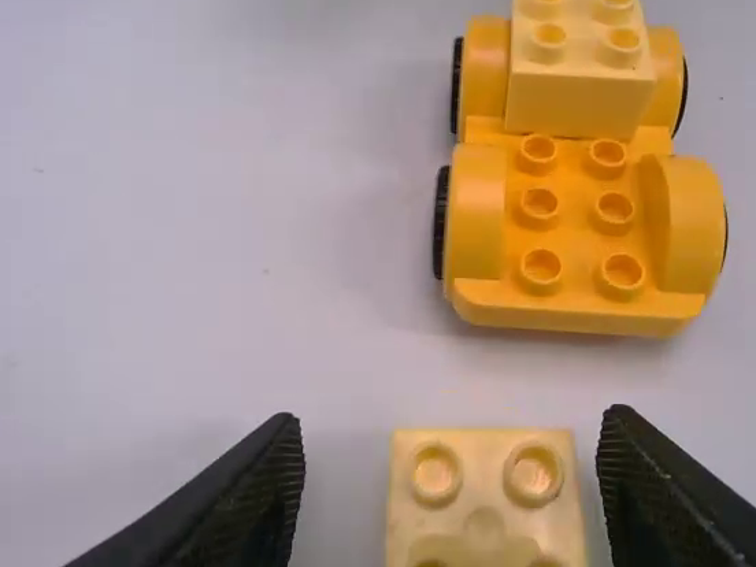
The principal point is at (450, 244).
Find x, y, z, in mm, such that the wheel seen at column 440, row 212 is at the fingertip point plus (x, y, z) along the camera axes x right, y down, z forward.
[-3, -41, 18]
